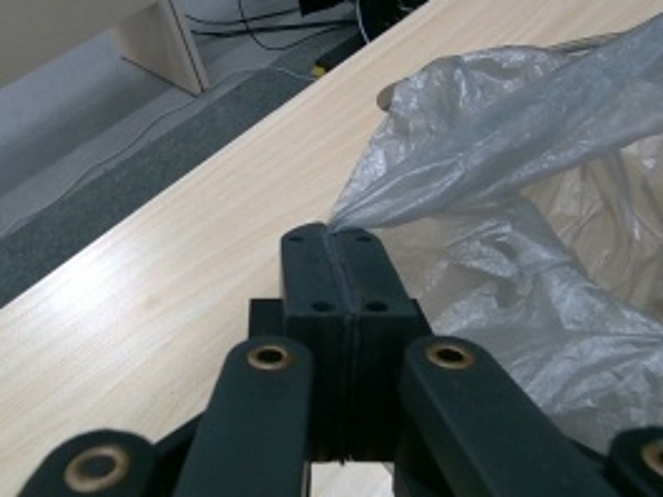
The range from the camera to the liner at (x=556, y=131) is 15.2 cm.
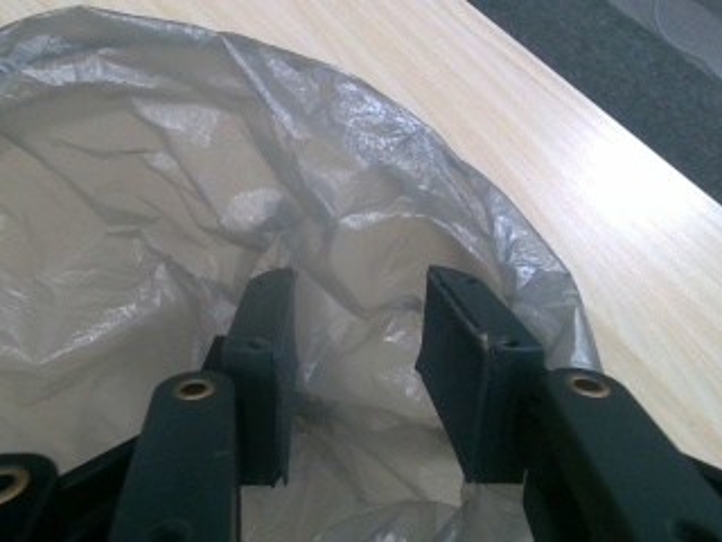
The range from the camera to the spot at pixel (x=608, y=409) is 6.8 cm.
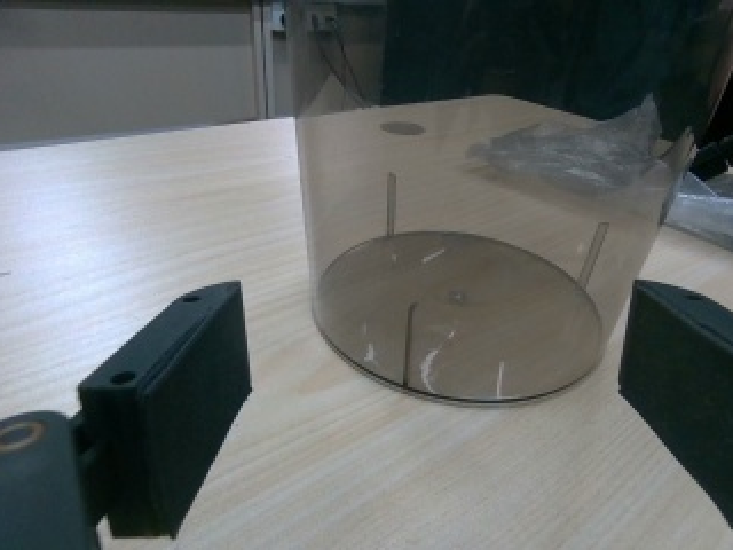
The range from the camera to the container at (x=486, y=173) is 14.4 cm.
